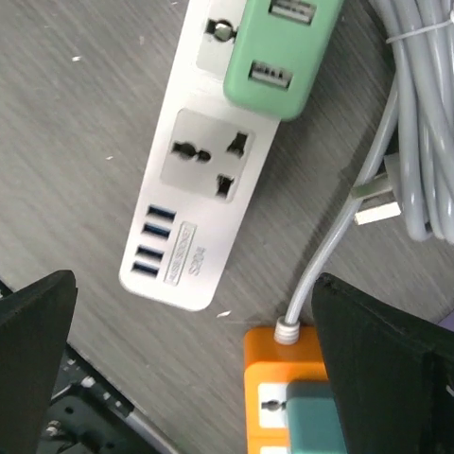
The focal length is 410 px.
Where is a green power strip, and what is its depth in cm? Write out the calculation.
Location: (285, 26)
Edge pixels: (237, 34), (320, 63)
Size in the image = sqrt((320 - 237)**2 + (63 - 34)**2) = 88 px
Actual size ~ 2.5 cm
Distance = focal length * actual size / size in the image = 410 * 2.5 / 88 = 11.6 cm
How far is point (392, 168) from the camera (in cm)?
17.7
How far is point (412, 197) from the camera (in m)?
0.165
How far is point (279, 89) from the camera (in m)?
0.120
